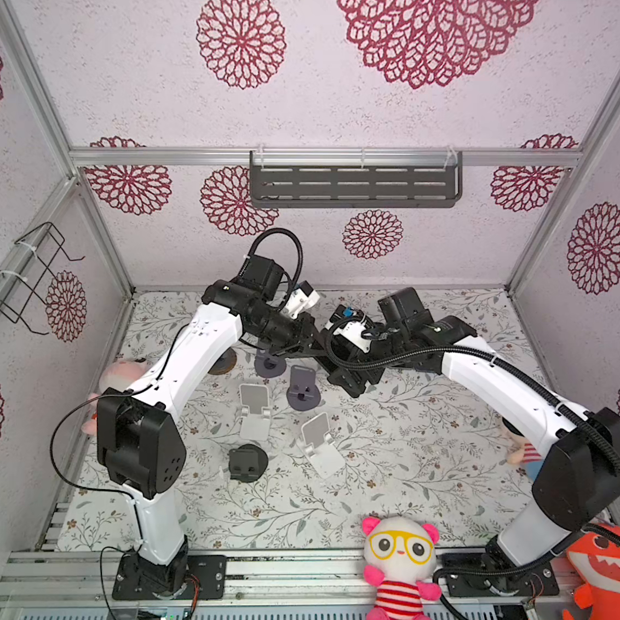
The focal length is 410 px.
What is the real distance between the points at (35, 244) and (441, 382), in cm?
95.8
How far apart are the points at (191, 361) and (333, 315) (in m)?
0.288
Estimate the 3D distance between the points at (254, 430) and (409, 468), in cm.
35.4
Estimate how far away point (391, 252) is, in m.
1.206
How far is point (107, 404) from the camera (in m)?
0.478
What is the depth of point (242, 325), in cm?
60.4
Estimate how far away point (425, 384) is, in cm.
102.9
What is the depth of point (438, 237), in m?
1.163
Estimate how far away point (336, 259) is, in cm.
121.7
